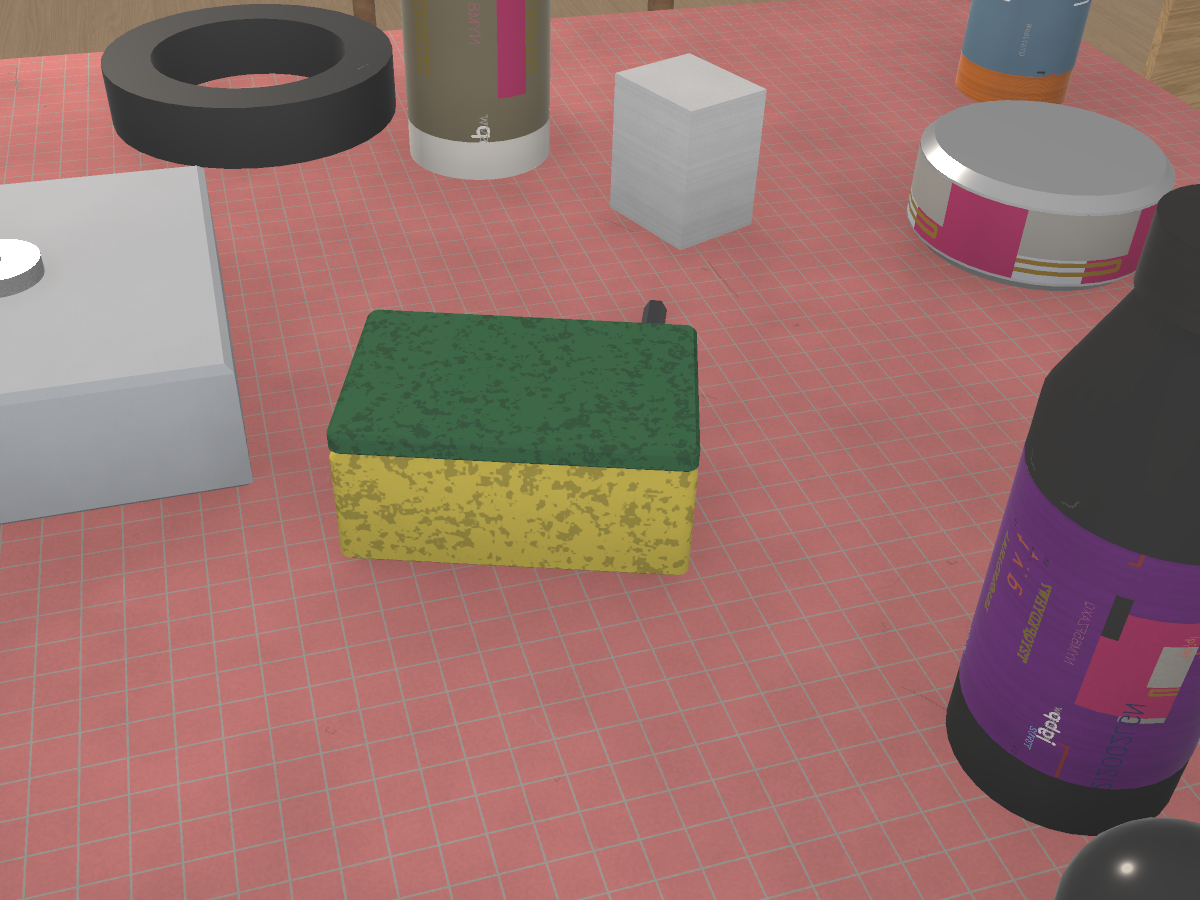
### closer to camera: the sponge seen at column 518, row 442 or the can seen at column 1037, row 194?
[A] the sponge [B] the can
A

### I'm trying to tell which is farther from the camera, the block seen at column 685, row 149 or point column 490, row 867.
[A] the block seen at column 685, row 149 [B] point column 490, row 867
A

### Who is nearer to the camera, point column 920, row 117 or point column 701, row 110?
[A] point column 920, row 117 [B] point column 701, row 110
B

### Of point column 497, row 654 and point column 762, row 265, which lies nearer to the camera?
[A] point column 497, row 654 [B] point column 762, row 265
A

